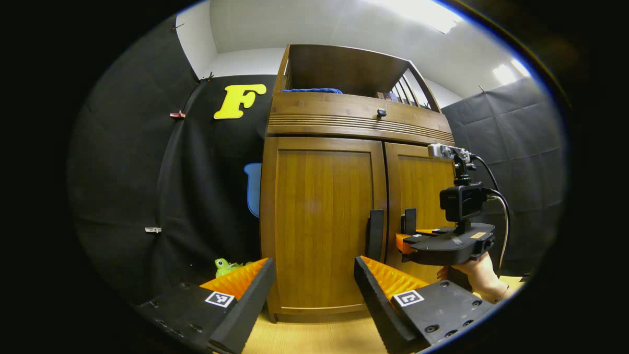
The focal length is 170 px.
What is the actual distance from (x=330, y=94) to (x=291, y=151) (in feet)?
0.73

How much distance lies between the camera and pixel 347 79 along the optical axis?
754 mm

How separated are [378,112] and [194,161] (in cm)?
86.4

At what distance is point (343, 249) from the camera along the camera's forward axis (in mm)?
336

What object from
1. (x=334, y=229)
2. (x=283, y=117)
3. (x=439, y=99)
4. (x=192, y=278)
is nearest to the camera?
(x=334, y=229)

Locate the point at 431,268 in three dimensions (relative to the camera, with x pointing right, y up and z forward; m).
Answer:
(0.344, -0.299, 0.327)

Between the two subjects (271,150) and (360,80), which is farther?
(360,80)

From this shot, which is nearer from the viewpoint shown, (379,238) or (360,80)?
(379,238)

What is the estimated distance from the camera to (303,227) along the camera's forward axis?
33.8cm

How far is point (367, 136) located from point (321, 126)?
11.8 cm

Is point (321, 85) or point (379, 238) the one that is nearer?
point (379, 238)

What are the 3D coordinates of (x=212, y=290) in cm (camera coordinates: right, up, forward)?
(-6.6, -8.4, 6.9)

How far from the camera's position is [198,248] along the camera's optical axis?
640 mm

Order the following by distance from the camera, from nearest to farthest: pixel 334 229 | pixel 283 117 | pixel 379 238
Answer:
1. pixel 379 238
2. pixel 334 229
3. pixel 283 117

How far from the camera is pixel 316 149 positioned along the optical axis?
36.9 centimetres

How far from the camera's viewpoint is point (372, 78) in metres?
0.72

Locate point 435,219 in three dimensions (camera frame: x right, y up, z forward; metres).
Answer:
(0.337, -0.132, 0.360)

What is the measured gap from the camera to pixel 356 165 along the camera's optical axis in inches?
14.70

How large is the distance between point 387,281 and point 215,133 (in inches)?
38.39

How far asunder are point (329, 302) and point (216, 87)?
4.449ft

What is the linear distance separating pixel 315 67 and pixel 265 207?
2.589ft

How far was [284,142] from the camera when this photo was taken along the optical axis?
1.195 feet

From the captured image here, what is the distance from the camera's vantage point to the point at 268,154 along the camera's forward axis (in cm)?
35.4
